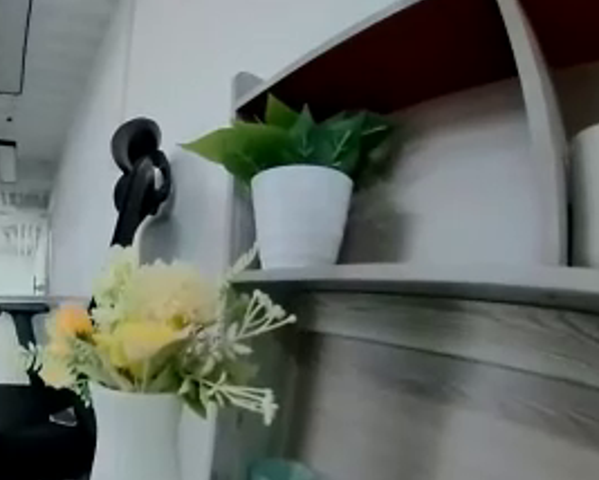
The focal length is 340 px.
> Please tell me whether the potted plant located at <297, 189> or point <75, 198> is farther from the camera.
point <75, 198>
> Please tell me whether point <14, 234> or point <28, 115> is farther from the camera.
point <14, 234>
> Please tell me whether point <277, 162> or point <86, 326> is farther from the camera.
point <277, 162>
